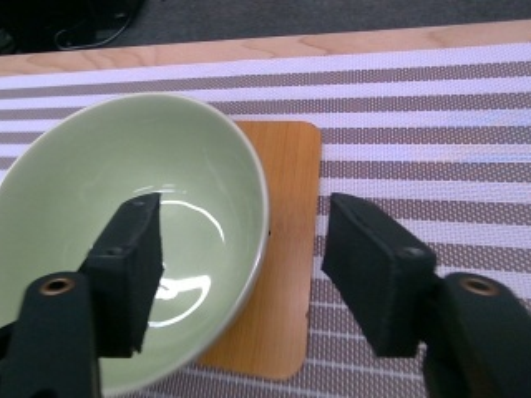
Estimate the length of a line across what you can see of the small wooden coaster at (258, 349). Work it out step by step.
Real span: about 13.8 cm
Edges: (250, 373), (290, 121)
Span in pixels = sqrt((290 - 250)^2 + (373 - 121)^2) = 255 px
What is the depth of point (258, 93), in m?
0.235
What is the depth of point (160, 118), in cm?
17.0
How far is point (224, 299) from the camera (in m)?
0.171
